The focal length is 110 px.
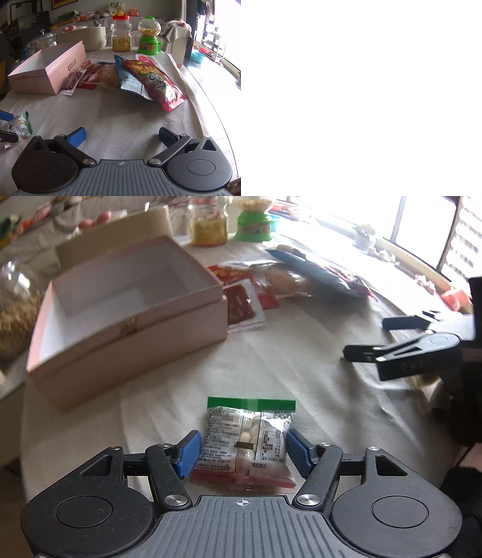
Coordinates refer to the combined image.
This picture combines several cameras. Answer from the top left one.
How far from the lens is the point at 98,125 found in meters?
0.165

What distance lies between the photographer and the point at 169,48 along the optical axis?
1.347m

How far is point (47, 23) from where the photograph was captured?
5.453 feet

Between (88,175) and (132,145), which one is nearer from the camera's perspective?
(88,175)

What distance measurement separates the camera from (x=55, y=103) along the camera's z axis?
20.1 centimetres

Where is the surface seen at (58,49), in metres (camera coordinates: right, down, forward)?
(-0.247, -0.206, 0.349)

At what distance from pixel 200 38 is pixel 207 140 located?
415.6 centimetres

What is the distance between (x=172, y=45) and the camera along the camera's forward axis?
130.6 cm

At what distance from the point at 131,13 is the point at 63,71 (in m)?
2.107

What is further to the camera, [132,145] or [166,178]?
[132,145]

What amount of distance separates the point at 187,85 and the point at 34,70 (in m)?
0.343

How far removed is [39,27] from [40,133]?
2.633 meters

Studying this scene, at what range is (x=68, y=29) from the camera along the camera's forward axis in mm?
371

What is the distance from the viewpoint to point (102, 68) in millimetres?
265

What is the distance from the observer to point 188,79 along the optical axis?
129.3cm

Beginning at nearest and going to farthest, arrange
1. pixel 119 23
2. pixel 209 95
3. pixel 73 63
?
pixel 73 63 → pixel 119 23 → pixel 209 95

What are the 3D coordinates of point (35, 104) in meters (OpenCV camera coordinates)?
(-0.197, 0.006, 0.199)
